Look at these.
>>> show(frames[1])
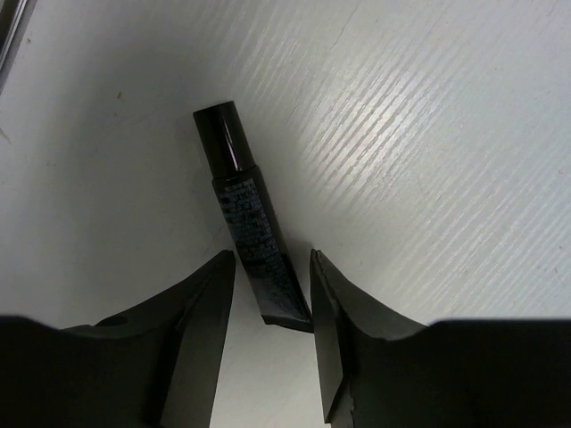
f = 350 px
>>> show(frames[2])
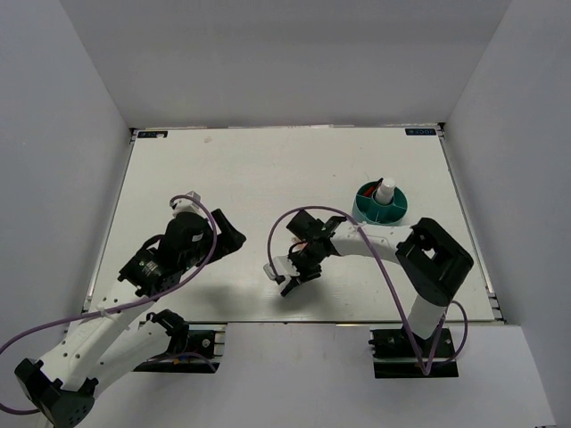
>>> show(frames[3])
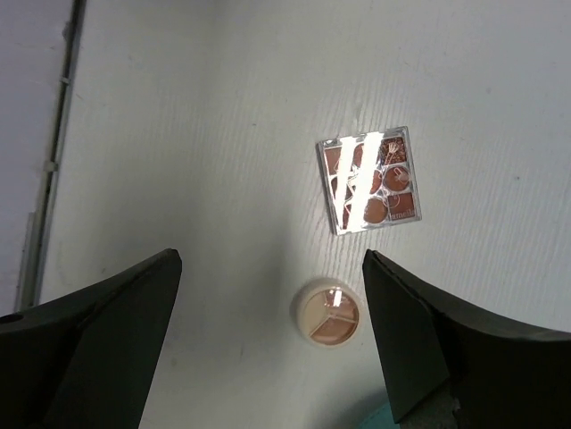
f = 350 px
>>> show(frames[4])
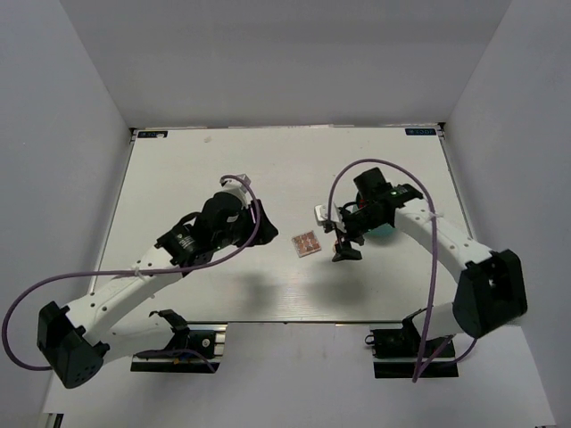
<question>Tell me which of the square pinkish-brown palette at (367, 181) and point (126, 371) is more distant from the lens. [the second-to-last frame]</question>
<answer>square pinkish-brown palette at (367, 181)</answer>
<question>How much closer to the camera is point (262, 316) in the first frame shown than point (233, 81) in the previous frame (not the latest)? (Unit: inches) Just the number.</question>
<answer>4.1</answer>
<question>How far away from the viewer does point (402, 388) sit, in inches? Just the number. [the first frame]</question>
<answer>1.7</answer>
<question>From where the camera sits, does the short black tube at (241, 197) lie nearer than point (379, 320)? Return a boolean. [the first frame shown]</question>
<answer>false</answer>
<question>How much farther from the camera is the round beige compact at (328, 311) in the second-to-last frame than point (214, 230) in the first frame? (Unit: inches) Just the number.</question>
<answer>4.4</answer>
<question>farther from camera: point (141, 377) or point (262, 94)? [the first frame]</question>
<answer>point (262, 94)</answer>
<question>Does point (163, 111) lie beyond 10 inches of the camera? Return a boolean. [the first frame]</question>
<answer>false</answer>
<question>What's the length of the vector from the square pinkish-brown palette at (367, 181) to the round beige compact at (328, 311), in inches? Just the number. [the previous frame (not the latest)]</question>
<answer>4.0</answer>
